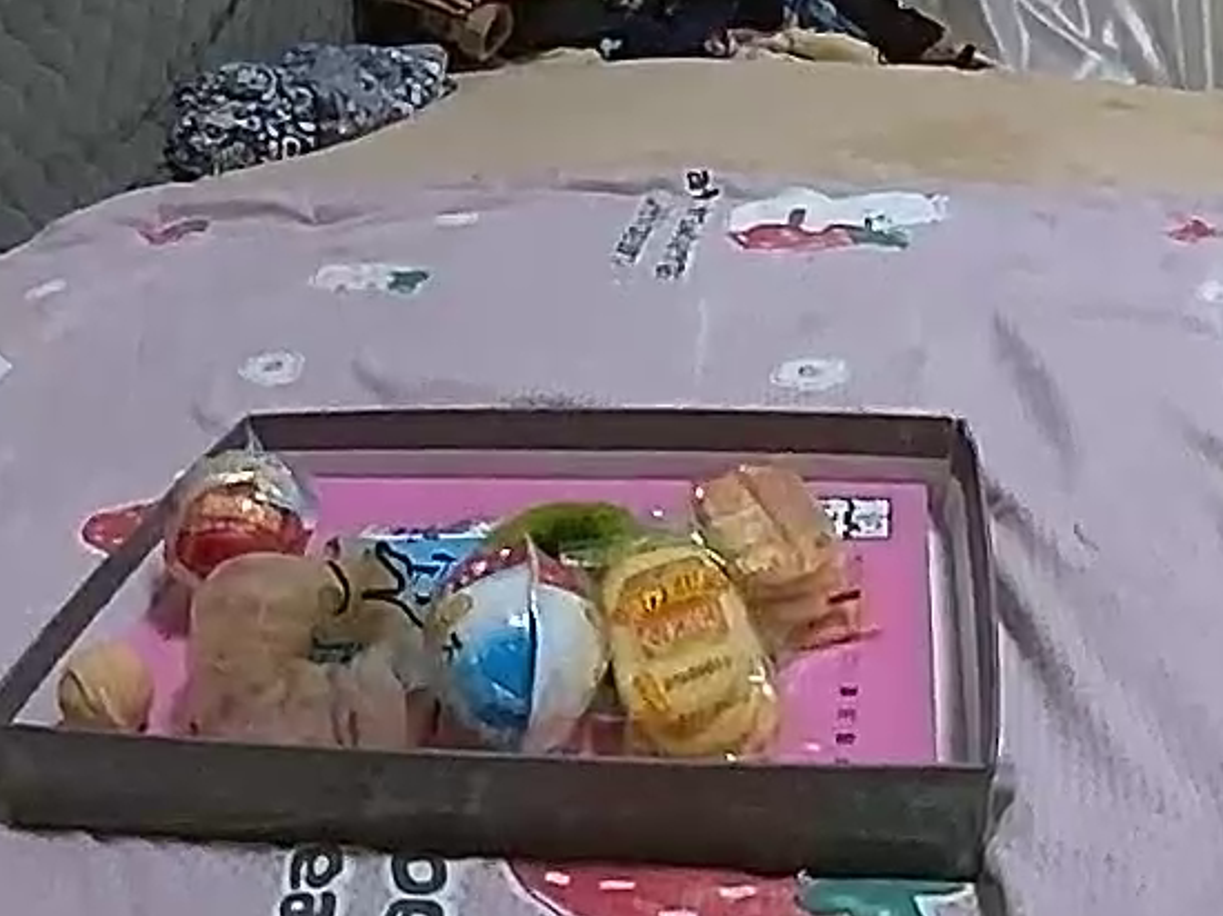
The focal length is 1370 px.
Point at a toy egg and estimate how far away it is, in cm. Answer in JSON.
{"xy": [514, 641], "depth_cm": 36.1}
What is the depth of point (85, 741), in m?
0.363
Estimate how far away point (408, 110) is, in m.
1.417
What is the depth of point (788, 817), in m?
0.353
